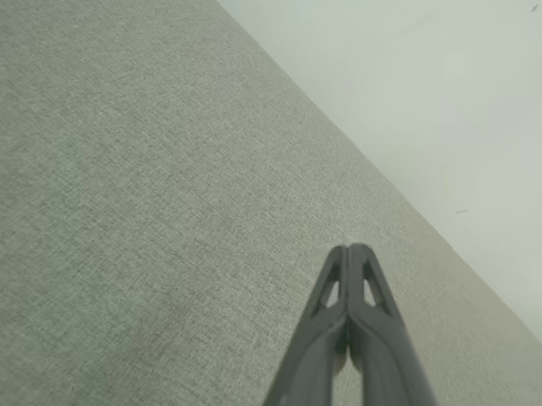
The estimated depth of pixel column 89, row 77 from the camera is 10.3 inches.
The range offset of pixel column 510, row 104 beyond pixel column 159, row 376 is 13.8 inches.
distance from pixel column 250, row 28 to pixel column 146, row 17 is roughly 10.1 inches
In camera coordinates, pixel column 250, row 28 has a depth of 23.0 inches.
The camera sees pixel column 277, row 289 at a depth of 9.7 inches.
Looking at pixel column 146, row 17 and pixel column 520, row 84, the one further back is pixel column 520, row 84.
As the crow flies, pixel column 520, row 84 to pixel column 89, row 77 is 20.6 inches.
